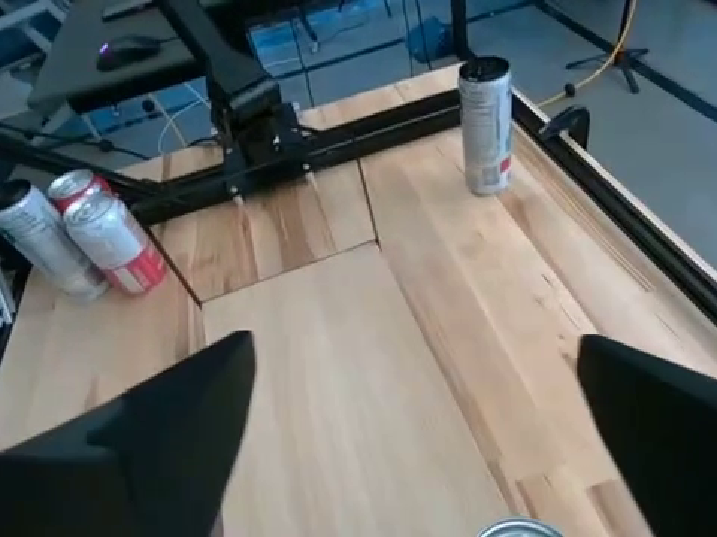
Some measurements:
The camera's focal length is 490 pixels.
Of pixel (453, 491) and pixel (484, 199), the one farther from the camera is pixel (484, 199).
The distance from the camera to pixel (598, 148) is 1956 millimeters.
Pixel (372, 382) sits 415 millimeters from the camera.
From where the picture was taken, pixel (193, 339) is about 549 millimeters away.
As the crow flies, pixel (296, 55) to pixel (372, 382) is 3104 millimeters.
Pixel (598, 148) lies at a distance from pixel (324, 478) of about 2002 millimeters.
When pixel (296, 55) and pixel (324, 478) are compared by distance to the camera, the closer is pixel (324, 478).
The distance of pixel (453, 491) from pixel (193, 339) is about 336 millimeters.
